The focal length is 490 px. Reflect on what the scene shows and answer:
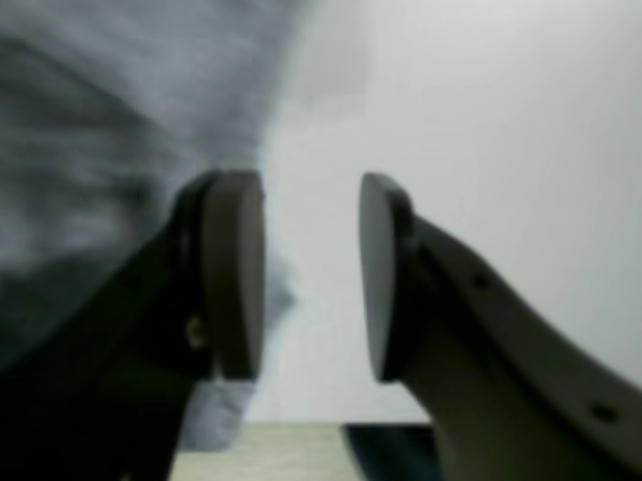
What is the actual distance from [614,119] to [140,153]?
17.4cm

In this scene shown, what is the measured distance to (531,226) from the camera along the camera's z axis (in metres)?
0.19

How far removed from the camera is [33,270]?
148 millimetres

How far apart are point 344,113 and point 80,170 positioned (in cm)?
8.5

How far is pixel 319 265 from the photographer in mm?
174

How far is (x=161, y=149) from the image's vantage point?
151 millimetres

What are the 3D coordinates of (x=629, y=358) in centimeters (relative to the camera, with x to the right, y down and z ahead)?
(14.1, 5.4, 22.4)

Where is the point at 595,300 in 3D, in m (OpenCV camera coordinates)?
(0.118, 0.026, 0.210)

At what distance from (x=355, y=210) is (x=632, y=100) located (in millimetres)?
117

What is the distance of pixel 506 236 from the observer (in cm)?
19.1

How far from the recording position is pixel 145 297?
7.6cm

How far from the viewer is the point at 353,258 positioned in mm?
177

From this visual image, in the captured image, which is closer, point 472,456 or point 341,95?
point 472,456

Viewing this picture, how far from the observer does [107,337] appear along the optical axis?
6.8cm

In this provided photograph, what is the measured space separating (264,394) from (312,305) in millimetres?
39

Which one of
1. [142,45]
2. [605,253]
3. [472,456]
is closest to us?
[472,456]

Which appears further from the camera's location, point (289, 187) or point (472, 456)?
point (289, 187)

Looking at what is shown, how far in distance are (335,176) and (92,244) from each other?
82 millimetres

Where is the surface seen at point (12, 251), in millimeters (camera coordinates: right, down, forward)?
(-94, 3, 145)

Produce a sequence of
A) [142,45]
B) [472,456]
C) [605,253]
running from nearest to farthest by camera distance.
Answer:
[472,456] → [142,45] → [605,253]

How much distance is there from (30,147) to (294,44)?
3.35 inches

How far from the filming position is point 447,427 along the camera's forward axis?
3.24 inches
